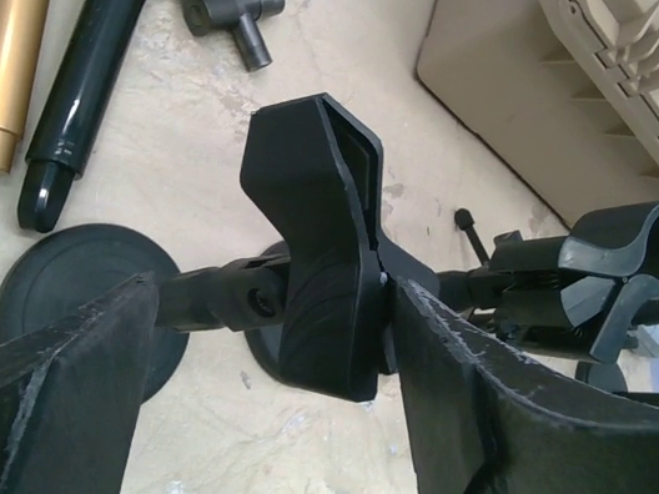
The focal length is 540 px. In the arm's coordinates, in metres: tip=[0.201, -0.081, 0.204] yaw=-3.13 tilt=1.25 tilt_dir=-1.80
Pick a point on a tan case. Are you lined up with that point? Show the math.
Tan case: pixel (568, 65)
Going straight down, the gripper lands at: (274, 289)
Gap right in the image ≈ 0.344 m
Gap up in the image ≈ 0.238 m
Image right, in the arm's axes = (cos(yaw), sin(yaw)) = (cos(-3.13), sin(-3.13)) = (-1.000, -0.012)
Image up, in the arm's axes = (-sin(yaw), cos(yaw)) = (0.012, -1.000)
Move = gap right × image right + gap up × image up = 0.344 × (-1.000, -0.012) + 0.238 × (0.012, -1.000) = (-0.341, -0.242) m
Goal = tip + move = (0.201, -0.081) + (-0.341, -0.242) = (-0.140, -0.323) m
Distance to move = √((-0.341)² + (-0.242)²) = 0.418 m
Lined up (within 0.02 m)? 0.418 ≥ 0.02, so no
